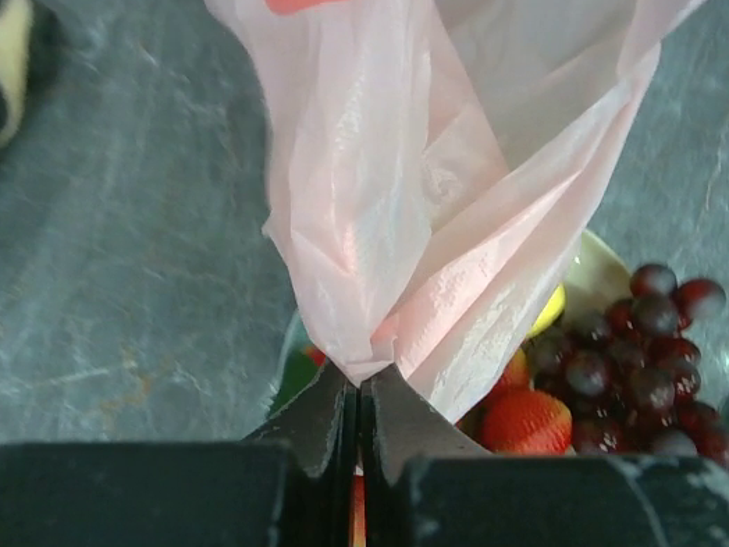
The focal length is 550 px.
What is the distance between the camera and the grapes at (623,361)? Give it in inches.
9.5
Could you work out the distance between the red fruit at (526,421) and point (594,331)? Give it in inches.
2.4
